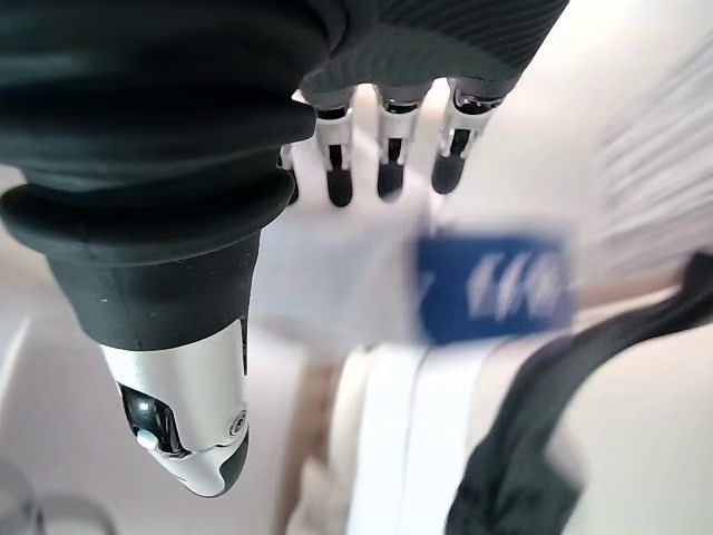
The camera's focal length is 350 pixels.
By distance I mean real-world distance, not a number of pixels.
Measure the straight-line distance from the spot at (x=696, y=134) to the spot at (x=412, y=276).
About 1.029 metres apart.
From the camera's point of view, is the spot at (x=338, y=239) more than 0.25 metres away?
No.
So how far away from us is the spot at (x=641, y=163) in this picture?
Around 0.900 metres.
